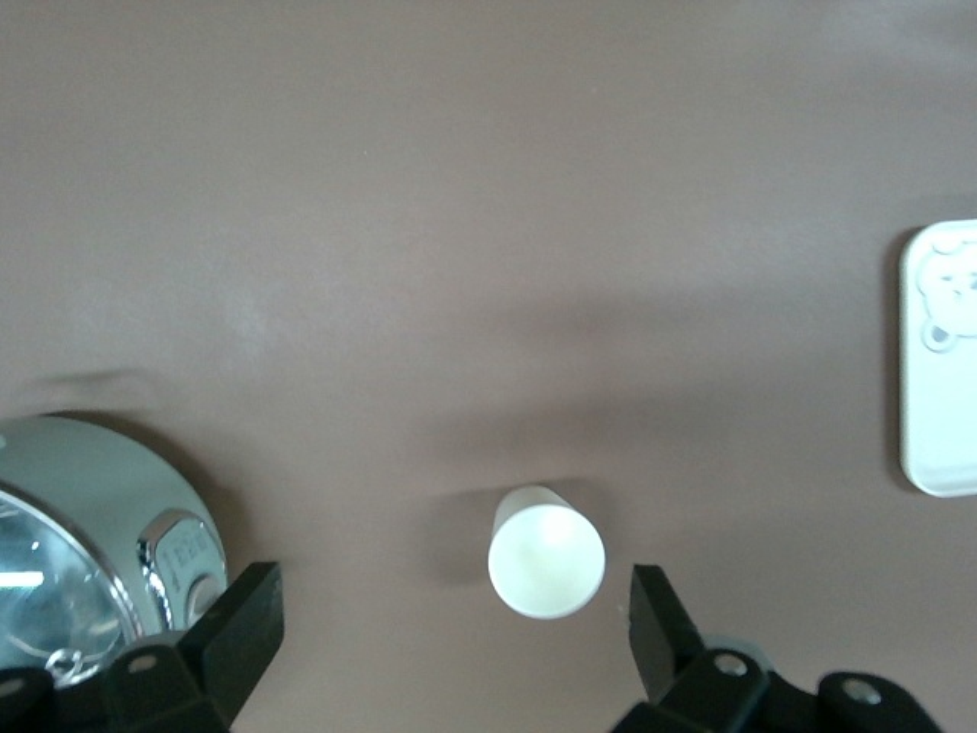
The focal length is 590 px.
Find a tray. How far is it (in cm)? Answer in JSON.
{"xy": [939, 367], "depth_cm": 48.2}
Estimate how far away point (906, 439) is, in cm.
48.0
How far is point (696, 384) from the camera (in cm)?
47.0
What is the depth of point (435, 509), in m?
0.464
